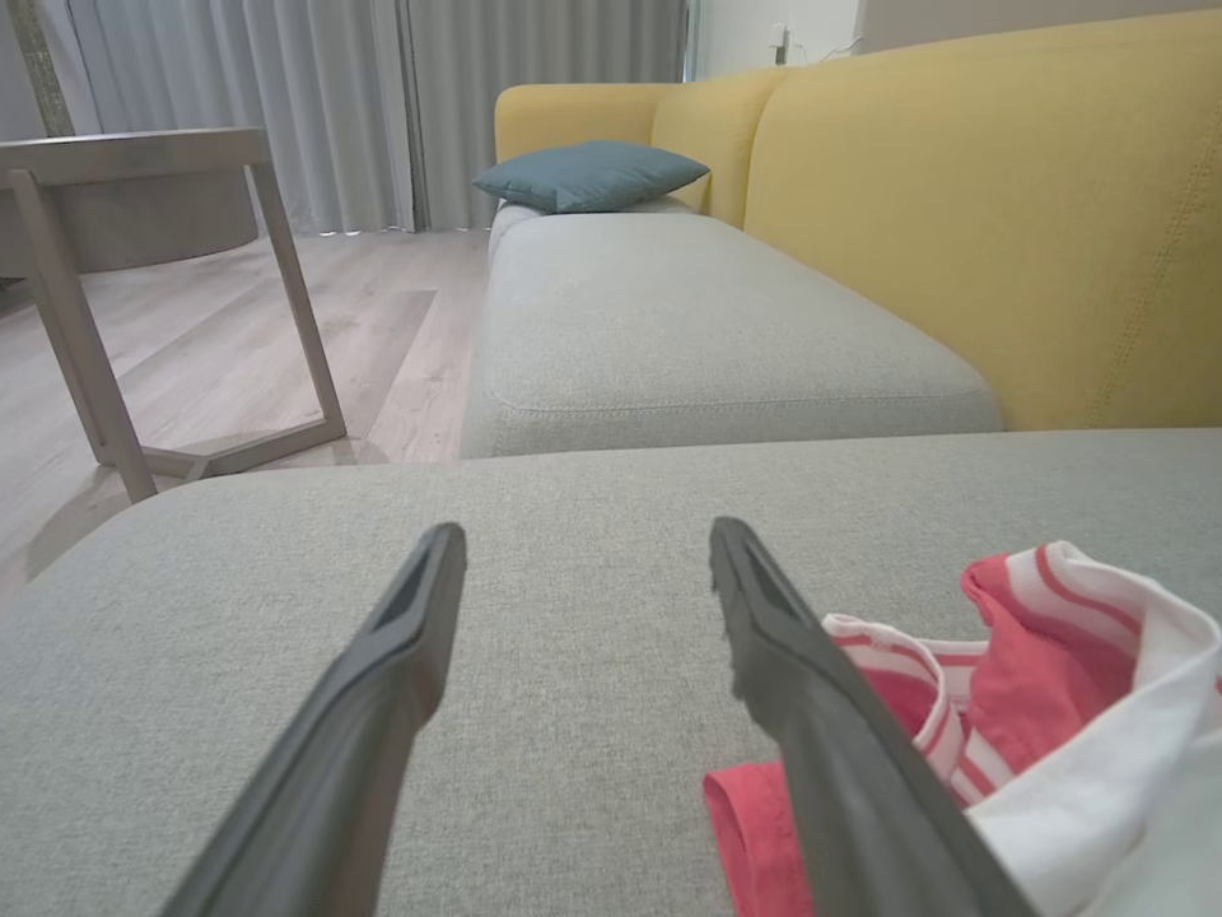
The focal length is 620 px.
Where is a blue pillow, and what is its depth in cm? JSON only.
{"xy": [589, 176], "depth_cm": 155.0}
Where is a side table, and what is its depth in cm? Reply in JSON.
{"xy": [88, 191], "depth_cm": 72.8}
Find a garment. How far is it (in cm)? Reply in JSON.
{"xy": [1095, 740], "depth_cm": 12.2}
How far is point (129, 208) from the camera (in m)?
0.759
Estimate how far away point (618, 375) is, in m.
0.618
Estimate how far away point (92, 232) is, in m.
0.753
